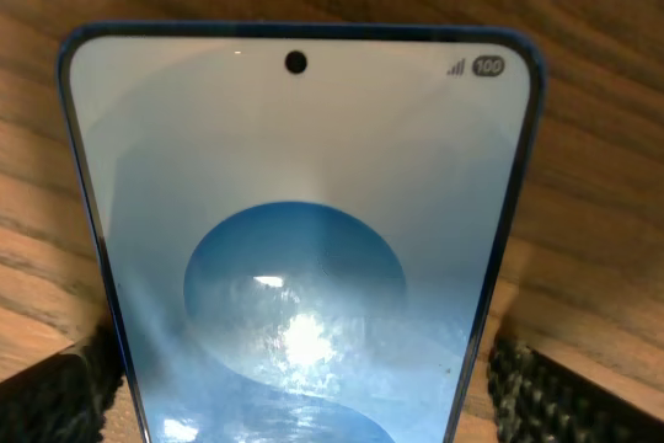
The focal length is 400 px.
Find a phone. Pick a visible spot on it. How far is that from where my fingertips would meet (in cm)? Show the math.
Where the fingertips would meet: at (301, 363), depth ≈ 9.5 cm
Phone: at (300, 153), depth ≈ 6.8 cm
Ahead = object depth - fingertip depth = 6.8 - 9.5 = -2.7 cm
Right of the fingertips ≈ 0.0 cm
Down from the fingertips ≈ -4.5 cm
Total distance = √(ahead² + right² + down²) = √((-2.7)² + 0.0² + (-4.5)²) = 5.2 cm
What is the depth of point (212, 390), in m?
0.09
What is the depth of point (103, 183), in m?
0.07
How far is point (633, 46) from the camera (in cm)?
6.5
